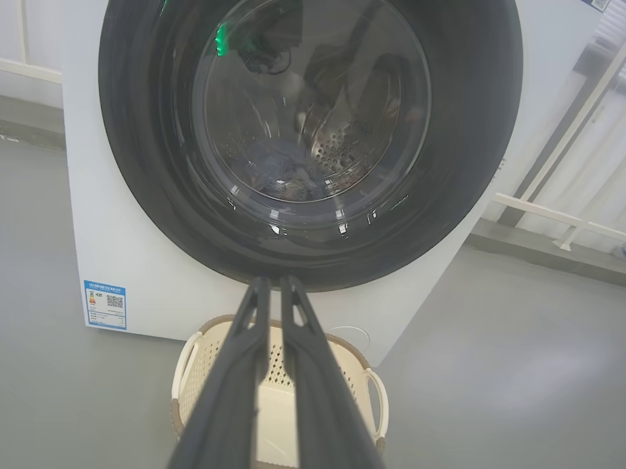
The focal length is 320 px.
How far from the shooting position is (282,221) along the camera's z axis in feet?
1.461

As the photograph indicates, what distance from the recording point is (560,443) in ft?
2.179

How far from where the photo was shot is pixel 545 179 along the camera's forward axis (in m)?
1.305

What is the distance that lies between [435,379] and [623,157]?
1207 mm

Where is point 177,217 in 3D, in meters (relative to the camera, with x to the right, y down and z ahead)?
(-0.173, -0.021, 0.391)

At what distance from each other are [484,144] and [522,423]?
61.9 centimetres

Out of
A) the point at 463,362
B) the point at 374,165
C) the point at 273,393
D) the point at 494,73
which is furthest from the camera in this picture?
the point at 463,362

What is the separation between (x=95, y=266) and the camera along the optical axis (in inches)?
17.75

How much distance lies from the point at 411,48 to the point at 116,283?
51.8 centimetres

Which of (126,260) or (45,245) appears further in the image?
(45,245)

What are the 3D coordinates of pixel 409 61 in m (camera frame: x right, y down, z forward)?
(0.107, -0.193, 0.356)

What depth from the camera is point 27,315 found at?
512mm

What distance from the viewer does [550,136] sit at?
1221mm

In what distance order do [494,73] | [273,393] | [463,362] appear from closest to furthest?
[494,73] → [273,393] → [463,362]

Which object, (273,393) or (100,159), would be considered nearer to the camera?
(100,159)

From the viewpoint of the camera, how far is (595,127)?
1173 millimetres

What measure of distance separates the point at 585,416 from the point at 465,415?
34.2cm

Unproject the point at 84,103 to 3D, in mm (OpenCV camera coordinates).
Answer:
(-260, -150, 330)

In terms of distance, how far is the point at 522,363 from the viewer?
845mm

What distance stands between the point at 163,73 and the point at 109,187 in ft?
0.545

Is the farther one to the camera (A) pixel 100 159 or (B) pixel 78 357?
(B) pixel 78 357

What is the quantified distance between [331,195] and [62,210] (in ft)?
2.443

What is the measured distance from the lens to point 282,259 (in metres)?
0.441
